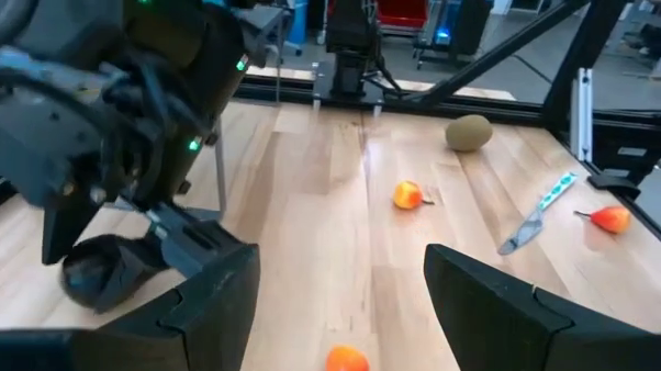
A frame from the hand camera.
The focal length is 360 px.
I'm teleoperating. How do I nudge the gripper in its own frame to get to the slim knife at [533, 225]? Right: 24.2 centimeters, down: 10.9 centimeters and forward: 27.5 centimeters.
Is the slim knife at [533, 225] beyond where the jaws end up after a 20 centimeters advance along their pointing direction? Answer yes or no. Yes.
